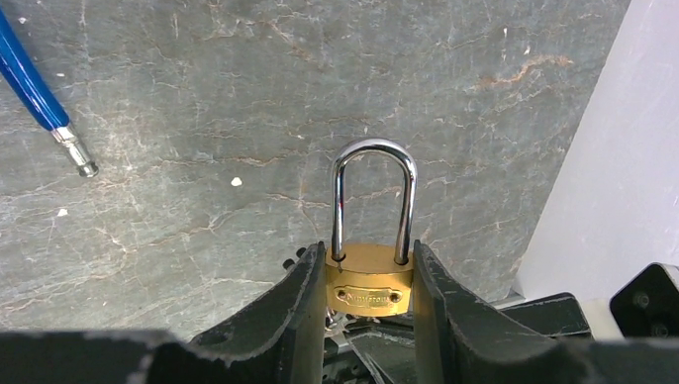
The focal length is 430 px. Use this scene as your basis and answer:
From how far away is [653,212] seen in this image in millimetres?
523

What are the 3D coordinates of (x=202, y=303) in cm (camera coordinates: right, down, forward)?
(-9.9, 8.1, 31.8)

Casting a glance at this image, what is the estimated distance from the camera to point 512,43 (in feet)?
1.35

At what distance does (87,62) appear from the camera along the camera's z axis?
0.23 metres

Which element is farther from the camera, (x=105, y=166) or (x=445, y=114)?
(x=445, y=114)

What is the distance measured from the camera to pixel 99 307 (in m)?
0.28

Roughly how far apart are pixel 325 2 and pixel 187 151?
13.1 centimetres

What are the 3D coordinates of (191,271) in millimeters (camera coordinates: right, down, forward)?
(-101, 55, 304)

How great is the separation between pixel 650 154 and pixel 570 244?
16.3 centimetres

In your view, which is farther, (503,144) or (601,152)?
(601,152)

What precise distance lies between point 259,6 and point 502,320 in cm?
24.2

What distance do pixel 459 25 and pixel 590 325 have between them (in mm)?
260

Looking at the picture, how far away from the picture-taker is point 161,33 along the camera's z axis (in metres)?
0.24

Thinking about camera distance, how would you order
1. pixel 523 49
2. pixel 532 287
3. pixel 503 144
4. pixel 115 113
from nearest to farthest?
pixel 115 113, pixel 523 49, pixel 503 144, pixel 532 287

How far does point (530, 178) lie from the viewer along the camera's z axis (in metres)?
0.53

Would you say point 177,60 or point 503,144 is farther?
point 503,144

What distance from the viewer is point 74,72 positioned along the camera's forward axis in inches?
8.85

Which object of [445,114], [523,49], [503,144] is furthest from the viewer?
[503,144]

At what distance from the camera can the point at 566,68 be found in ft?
1.59

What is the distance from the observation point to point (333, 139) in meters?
0.33

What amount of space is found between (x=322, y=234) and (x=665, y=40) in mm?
520

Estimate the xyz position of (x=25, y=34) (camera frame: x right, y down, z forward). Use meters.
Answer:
(-0.143, -0.072, 0.209)

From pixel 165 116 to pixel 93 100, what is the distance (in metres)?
0.04
